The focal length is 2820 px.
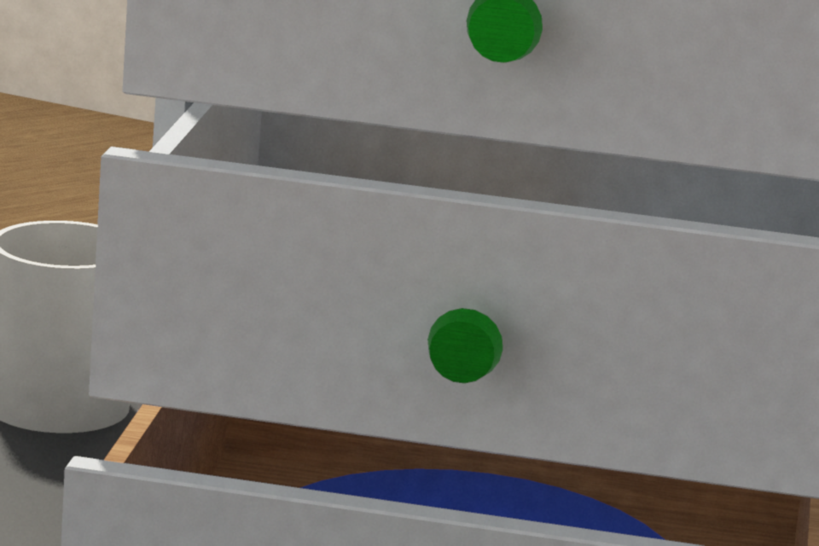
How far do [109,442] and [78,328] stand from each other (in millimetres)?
58

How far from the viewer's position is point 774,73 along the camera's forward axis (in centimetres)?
102.7

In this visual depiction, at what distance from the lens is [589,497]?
4.192 ft

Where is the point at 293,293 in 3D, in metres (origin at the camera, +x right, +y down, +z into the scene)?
(-0.044, 0.007, 1.053)

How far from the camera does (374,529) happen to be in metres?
1.044

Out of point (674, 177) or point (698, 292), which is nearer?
point (698, 292)

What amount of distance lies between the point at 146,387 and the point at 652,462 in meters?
0.194

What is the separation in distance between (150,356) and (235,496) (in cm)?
6.5

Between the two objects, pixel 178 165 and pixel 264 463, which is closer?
pixel 178 165

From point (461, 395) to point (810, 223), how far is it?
28.7 cm

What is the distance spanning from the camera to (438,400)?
1.057m

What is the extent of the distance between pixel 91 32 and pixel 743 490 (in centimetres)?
376.6

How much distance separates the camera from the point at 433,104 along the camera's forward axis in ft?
3.448

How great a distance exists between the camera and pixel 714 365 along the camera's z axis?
40.79 inches

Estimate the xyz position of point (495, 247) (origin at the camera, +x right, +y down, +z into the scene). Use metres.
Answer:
(0.032, -0.009, 1.035)

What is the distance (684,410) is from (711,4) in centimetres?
15.0

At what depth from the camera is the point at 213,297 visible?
41.69 inches

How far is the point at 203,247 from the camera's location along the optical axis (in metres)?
1.053

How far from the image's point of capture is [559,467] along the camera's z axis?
4.281 ft

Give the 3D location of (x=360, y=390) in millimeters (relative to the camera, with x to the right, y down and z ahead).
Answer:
(-18, 44, 1061)
